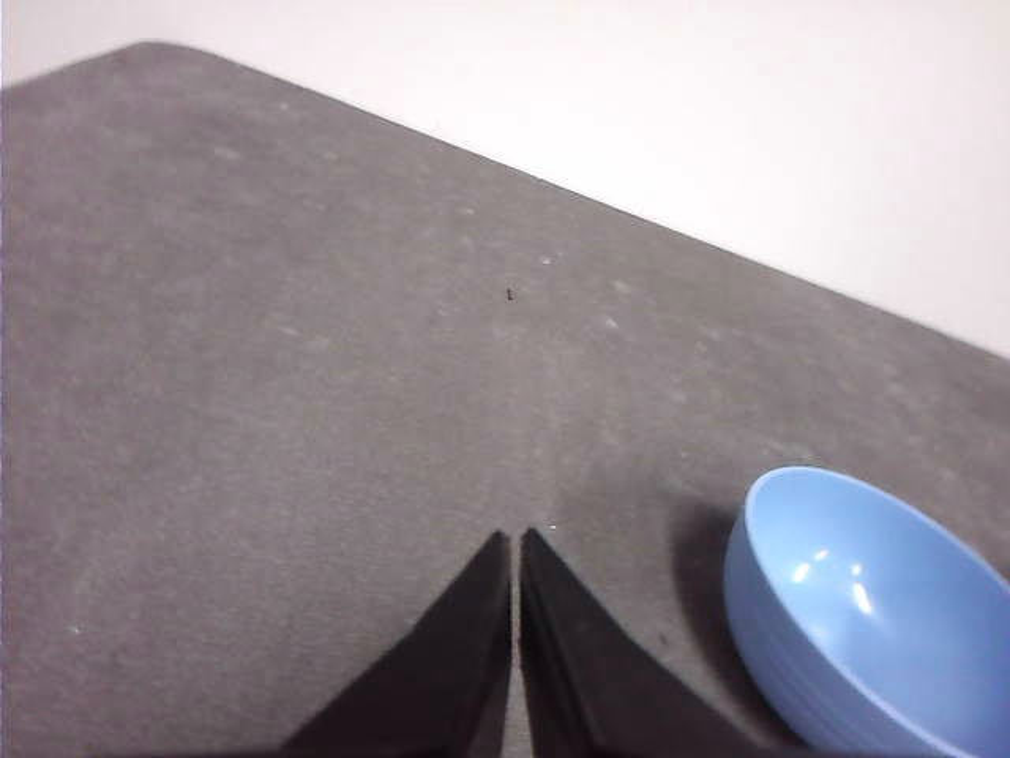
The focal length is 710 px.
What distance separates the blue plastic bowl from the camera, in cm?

around 32.2 centimeters

